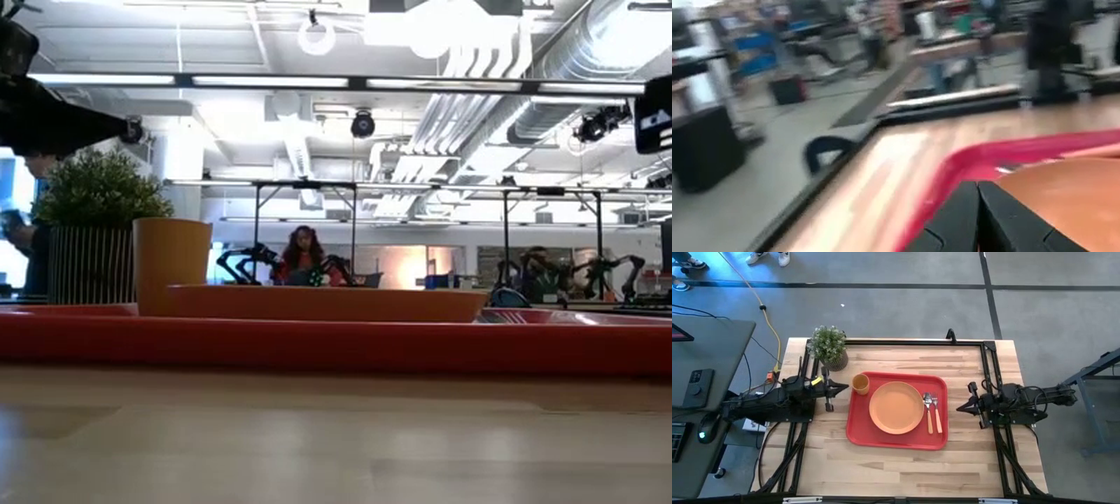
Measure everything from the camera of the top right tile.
Query: Is point (x=999, y=132) less than 1.2 m away from where the picture was taken?
Result: yes
Query: From this vantage point, how far off is point (x=820, y=150) (meters)? A rough figure will do.
Result: 0.7 m
Query: Straight-line distance, point (x=1011, y=28) to point (x=820, y=150) (meters)? A rough figure will do.
Result: 1.3 m
Query: how much further back is point (x=780, y=106) compared to point (x=1095, y=166)
[meters] A rough figure will do.
Result: 5.2 m
